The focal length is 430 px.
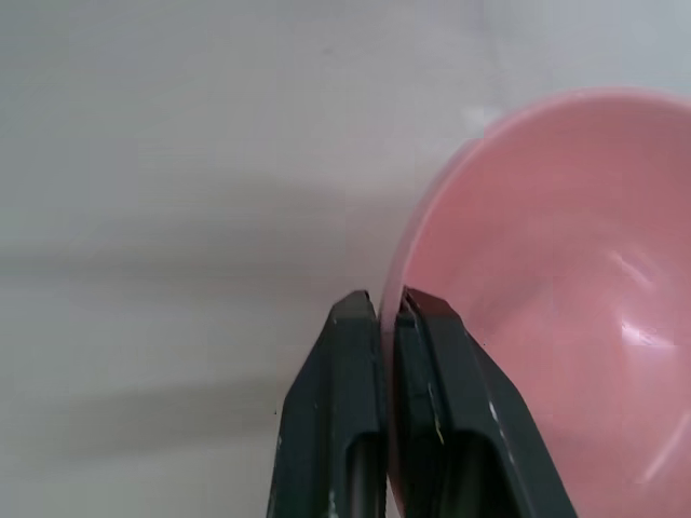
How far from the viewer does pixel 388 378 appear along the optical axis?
2.98 inches

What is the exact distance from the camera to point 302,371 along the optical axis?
6.8 cm

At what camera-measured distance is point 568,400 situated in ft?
0.42

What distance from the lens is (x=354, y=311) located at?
7.7cm

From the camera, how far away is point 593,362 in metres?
0.14

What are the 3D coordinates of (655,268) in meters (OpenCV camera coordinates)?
(0.100, 0.003, 0.133)

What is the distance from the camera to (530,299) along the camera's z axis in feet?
0.42

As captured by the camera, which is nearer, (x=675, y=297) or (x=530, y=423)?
(x=530, y=423)

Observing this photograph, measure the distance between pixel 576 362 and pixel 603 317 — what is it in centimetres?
1.8

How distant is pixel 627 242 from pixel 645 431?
0.06m

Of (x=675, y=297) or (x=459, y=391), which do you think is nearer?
(x=459, y=391)

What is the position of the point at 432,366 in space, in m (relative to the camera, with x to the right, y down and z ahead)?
(0.014, 0.017, 0.067)

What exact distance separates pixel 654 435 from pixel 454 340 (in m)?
0.12

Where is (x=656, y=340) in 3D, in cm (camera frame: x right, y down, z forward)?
(10.7, 2.8, 14.1)

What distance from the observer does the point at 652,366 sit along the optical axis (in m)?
0.14

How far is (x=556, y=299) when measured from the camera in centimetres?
12.9

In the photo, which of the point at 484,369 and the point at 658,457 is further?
the point at 658,457

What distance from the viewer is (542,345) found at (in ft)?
0.42

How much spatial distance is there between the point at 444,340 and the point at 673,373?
119 millimetres

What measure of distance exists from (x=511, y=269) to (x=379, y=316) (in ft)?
0.18

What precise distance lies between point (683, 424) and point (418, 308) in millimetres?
125
